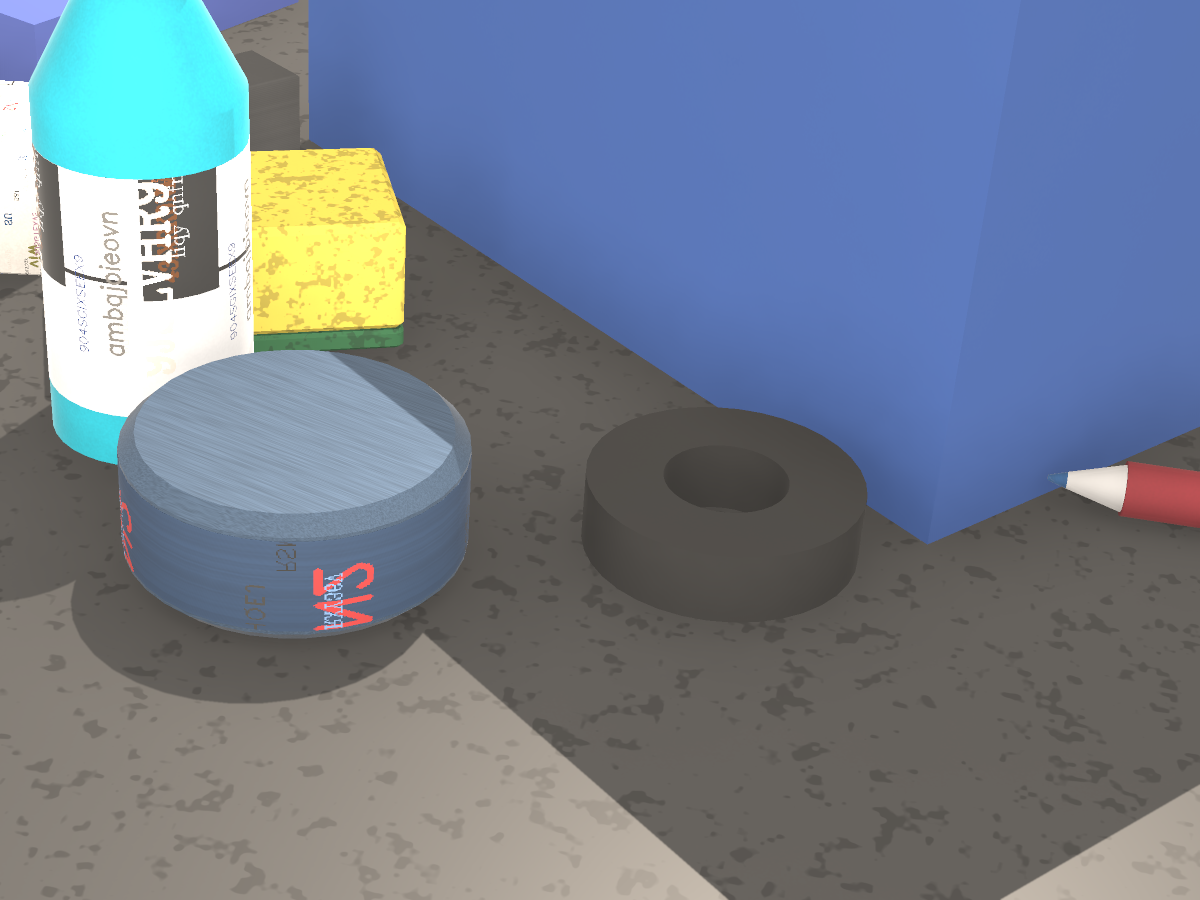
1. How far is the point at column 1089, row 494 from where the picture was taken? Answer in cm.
58.2
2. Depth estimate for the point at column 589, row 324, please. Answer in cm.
65.9
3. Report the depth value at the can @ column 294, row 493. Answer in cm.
50.4
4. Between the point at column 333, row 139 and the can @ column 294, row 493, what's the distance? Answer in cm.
27.2
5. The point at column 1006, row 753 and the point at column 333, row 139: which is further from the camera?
point at column 333, row 139
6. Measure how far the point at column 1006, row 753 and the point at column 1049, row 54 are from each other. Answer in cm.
16.1
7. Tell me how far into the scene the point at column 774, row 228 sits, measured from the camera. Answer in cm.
58.1
